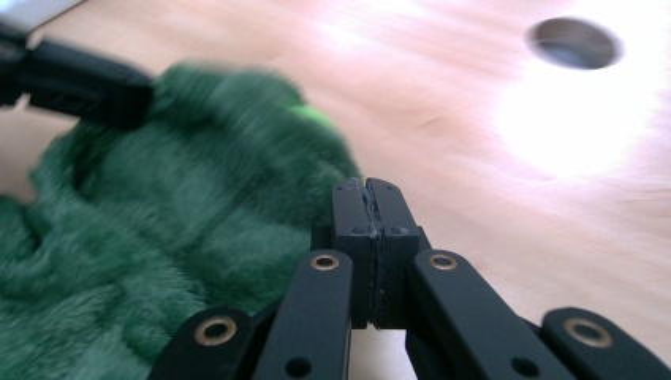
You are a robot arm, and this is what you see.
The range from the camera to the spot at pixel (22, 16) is 22.8 centimetres.
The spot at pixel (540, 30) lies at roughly 21.2 centimetres from the camera.
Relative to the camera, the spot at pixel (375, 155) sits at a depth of 16.8 centimetres.
